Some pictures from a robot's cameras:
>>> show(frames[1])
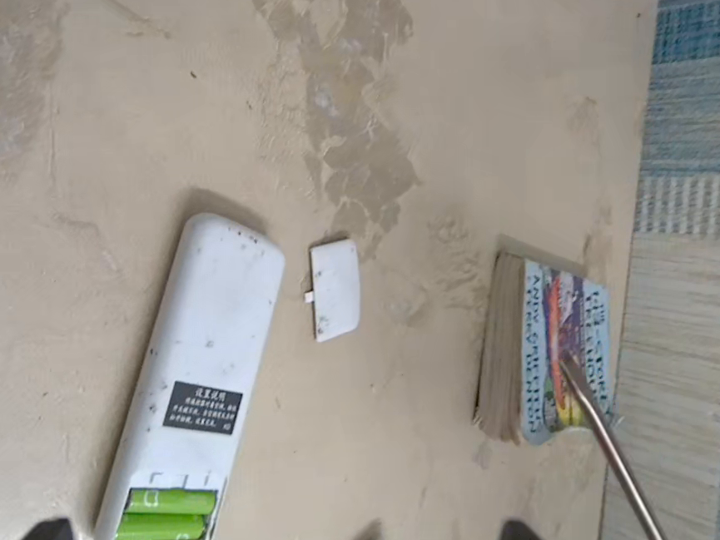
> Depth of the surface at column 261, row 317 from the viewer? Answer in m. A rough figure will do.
0.25 m
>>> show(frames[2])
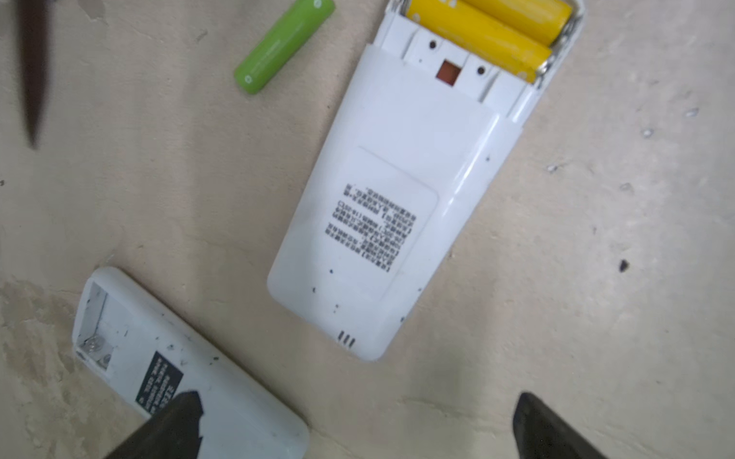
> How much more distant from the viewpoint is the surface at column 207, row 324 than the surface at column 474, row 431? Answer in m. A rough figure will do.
0.02 m
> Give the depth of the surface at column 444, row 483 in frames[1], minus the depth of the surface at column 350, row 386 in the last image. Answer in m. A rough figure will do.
0.28 m
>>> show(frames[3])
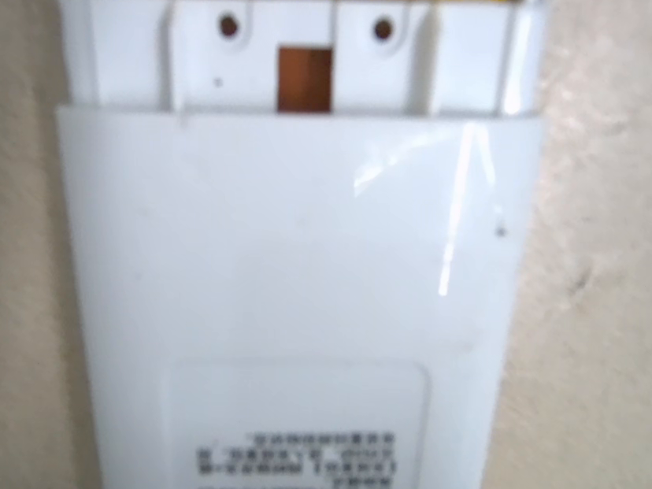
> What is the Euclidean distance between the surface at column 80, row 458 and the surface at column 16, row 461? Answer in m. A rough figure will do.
0.01 m
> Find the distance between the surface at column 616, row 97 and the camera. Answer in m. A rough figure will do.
0.07 m
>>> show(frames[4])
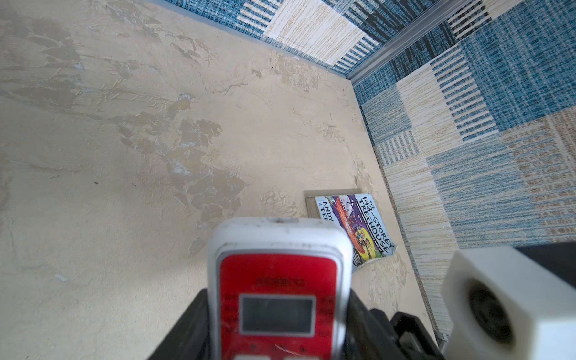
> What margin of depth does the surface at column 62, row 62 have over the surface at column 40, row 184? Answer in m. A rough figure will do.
0.03 m
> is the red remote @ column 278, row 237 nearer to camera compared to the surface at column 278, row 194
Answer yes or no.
Yes
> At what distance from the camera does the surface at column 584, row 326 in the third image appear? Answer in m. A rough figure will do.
0.08 m
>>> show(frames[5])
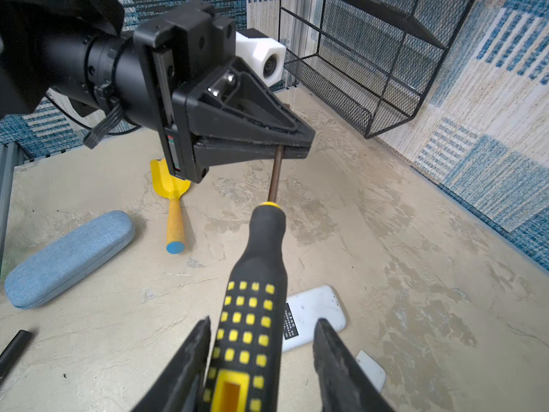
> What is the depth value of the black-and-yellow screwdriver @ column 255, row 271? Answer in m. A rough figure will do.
0.09 m
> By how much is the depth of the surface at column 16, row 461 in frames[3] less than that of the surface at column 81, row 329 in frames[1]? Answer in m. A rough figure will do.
0.12 m
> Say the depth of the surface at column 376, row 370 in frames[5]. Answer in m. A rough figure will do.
0.28 m
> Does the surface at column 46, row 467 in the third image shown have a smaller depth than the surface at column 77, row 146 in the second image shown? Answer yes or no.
Yes
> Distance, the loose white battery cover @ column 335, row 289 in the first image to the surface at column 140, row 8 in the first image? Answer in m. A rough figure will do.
0.16 m
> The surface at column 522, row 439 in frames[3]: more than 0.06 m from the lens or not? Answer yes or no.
Yes
